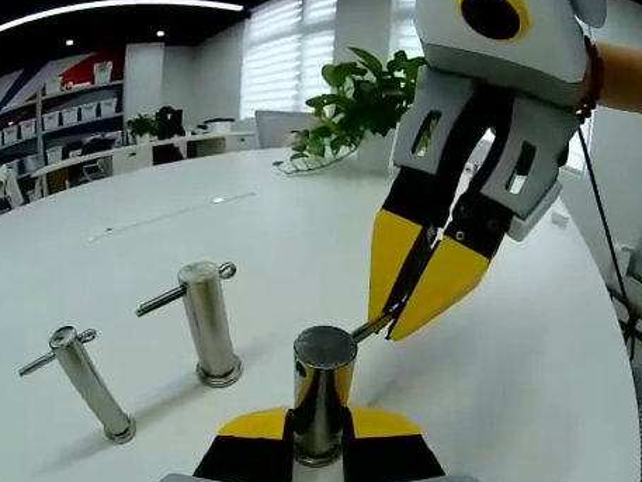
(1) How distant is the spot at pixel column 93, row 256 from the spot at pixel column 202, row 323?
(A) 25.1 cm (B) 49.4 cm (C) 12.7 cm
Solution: A
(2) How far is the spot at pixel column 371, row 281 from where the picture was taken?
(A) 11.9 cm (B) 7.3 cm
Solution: A
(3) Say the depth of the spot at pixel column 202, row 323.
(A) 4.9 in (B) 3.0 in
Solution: A
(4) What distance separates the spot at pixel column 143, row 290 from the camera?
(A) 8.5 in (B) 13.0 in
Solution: A
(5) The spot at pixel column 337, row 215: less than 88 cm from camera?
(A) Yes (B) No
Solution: A
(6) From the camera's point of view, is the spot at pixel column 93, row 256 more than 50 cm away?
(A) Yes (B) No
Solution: B
